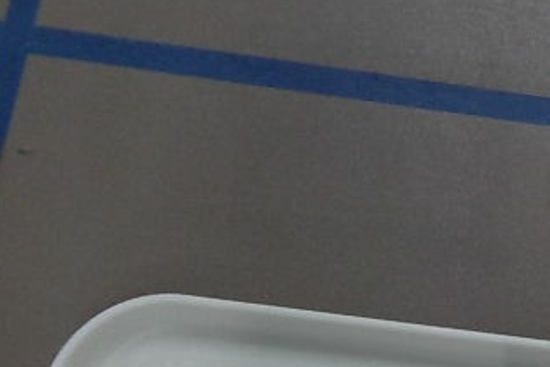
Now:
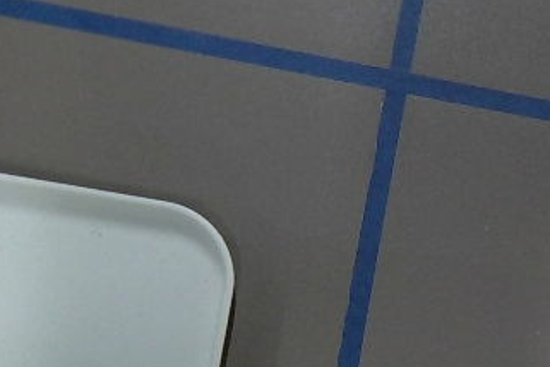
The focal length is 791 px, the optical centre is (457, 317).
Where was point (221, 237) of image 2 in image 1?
out of view
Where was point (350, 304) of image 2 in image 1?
out of view
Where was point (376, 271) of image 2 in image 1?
out of view
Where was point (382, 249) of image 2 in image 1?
out of view
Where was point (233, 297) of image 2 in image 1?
out of view
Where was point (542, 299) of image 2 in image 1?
out of view
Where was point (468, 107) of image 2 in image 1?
out of view
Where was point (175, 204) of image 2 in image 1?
out of view
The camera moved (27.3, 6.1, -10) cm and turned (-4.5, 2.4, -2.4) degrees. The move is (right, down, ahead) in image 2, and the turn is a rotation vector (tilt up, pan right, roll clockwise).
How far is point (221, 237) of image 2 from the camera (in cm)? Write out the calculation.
Match in image 1: out of view, so can't triangulate
Estimated depth ≈ 35.3 cm
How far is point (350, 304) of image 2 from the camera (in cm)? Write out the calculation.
Match in image 1: out of view, so can't triangulate
Estimated depth ≈ 36.9 cm
